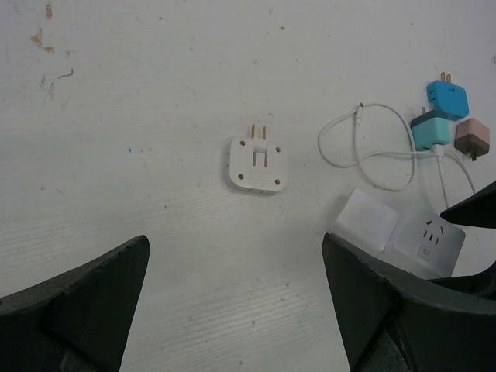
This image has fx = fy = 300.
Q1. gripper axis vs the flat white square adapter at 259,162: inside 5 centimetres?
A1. no

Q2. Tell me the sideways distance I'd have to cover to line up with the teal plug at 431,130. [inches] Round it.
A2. 10 inches right

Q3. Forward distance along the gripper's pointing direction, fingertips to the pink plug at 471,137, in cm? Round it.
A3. 26 centimetres

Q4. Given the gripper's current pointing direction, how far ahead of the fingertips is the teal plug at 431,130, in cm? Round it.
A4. 24 centimetres

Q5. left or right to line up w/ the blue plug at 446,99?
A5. right

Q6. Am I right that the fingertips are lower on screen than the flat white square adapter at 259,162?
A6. yes

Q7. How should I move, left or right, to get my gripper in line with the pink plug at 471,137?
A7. right

